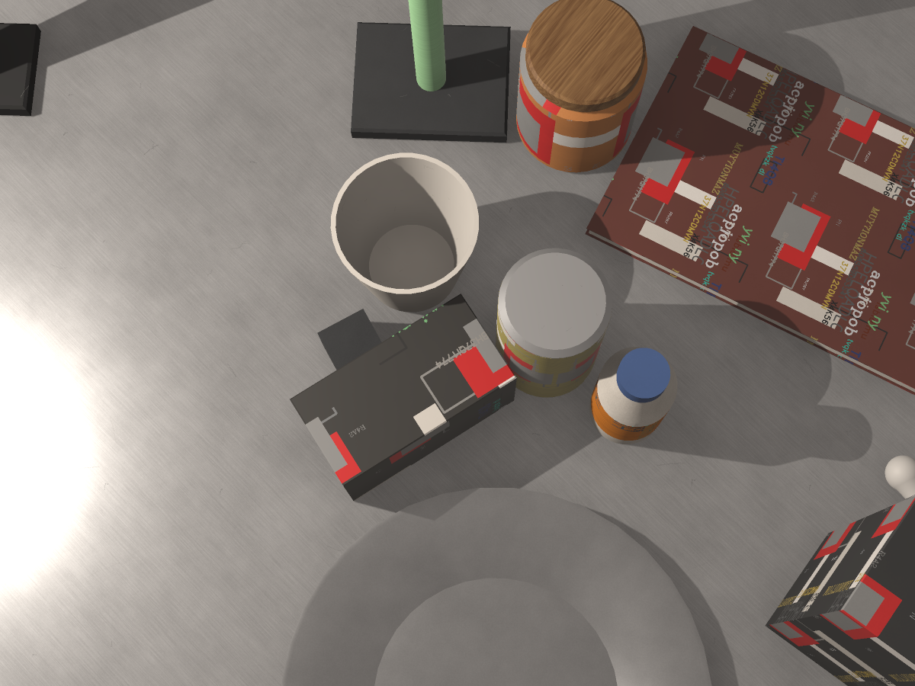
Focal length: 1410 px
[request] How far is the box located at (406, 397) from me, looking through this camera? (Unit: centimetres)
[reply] about 85.0 cm
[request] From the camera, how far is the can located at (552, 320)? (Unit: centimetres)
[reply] about 80.8 cm
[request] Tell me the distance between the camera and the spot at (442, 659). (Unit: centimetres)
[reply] about 87.9 cm
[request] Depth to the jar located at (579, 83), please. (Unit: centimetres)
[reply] about 85.0 cm
